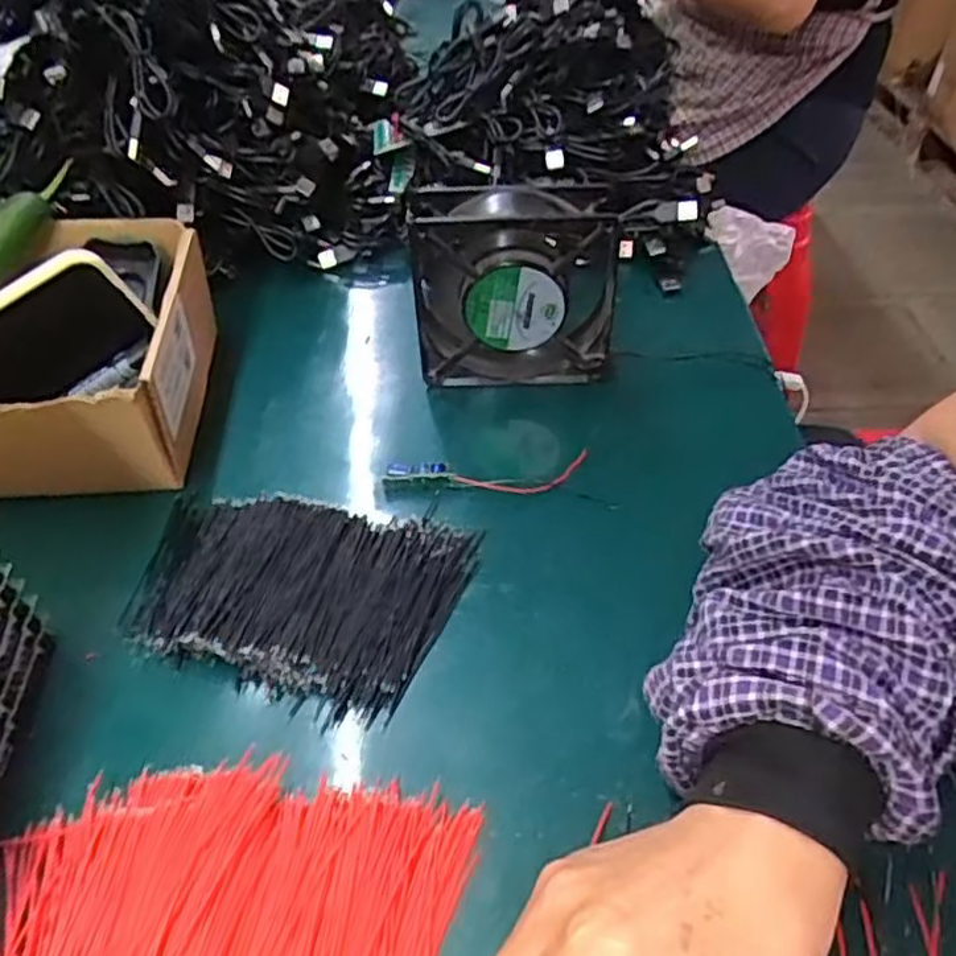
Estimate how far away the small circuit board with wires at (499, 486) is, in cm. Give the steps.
Edge pixels: (382, 481), (582, 463)
Real span ≈ 11.7 cm
Apparent span = √((582 - 382)² + (481 - 463)²) = 201 px
Focal length ≈ 810 px
Depth = focal length · real span / apparent span = 810 · 11.7 / 201 = 47.1 cm
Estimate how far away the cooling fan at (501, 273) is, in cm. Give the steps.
Edge pixels: (413, 284), (617, 284)
Real span ≈ 12.8 cm
Apparent span = 617 - 413 = 204 px
Depth = focal length · real span / apparent span = 810 · 12.8 / 204 = 50.8 cm
